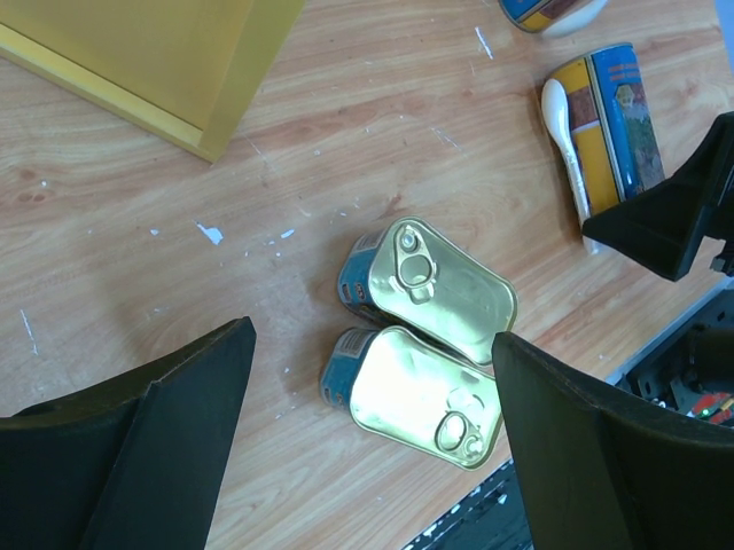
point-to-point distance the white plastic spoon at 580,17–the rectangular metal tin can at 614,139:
9.8 cm
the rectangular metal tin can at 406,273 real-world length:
10.5 cm
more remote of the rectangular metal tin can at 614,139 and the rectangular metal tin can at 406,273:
the rectangular metal tin can at 614,139
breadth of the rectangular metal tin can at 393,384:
5.2 cm
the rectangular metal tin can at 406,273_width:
5.5 cm
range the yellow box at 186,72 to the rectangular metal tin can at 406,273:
13.8 cm
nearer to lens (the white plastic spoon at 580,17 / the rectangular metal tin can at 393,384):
the rectangular metal tin can
